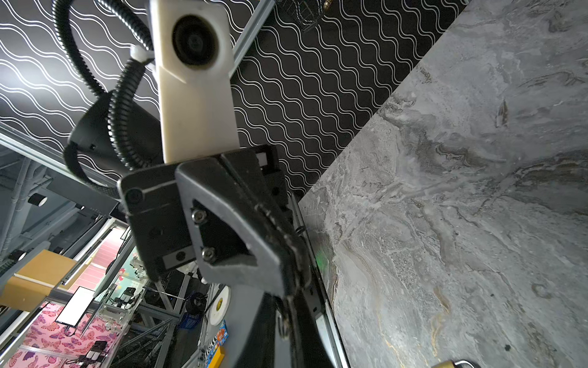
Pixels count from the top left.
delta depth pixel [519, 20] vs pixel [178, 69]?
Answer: 10.8in
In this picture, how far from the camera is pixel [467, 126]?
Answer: 13.9in
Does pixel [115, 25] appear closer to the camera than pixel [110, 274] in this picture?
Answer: yes
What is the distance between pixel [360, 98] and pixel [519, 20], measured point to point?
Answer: 12.8in
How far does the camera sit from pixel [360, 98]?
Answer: 25.0in
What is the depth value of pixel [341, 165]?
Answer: 23.5in
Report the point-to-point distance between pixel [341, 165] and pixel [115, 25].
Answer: 25.2in
